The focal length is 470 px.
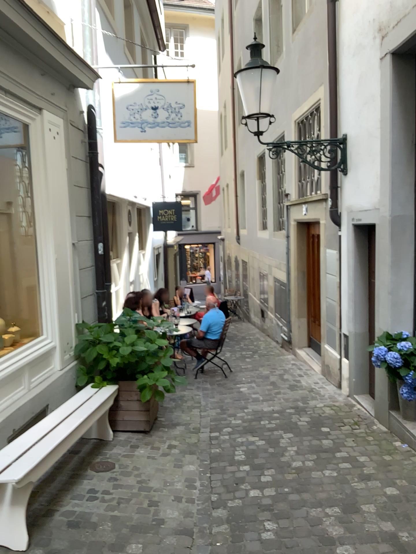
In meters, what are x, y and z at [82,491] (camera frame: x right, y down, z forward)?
(-0.88, 1.51, 3.24)

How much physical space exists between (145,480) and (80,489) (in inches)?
18.5

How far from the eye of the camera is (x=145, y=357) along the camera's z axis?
4590 millimetres

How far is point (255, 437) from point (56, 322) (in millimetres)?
2085

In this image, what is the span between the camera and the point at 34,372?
12.2 ft

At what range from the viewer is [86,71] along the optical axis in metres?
4.24

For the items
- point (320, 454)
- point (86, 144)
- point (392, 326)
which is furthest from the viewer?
point (86, 144)

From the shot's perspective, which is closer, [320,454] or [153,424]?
[320,454]

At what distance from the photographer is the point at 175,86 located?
462 centimetres

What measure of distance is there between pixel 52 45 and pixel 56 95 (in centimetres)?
60

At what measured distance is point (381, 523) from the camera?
9.00 ft

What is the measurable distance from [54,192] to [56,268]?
667 mm

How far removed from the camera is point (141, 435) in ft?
14.3

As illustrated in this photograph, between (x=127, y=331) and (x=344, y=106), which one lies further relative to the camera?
(x=344, y=106)

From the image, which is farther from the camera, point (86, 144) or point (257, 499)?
point (86, 144)

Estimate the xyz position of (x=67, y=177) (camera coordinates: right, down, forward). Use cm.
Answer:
(-133, -92, 435)

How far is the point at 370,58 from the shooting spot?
428 cm

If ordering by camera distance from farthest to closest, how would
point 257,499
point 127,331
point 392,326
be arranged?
1. point 127,331
2. point 392,326
3. point 257,499

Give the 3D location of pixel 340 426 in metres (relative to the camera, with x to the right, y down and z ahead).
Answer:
(1.24, 1.42, 4.38)

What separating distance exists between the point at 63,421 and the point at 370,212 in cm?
328

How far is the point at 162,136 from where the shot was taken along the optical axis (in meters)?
4.67

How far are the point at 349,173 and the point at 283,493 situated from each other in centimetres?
324

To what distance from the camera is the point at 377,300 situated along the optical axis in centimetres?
438
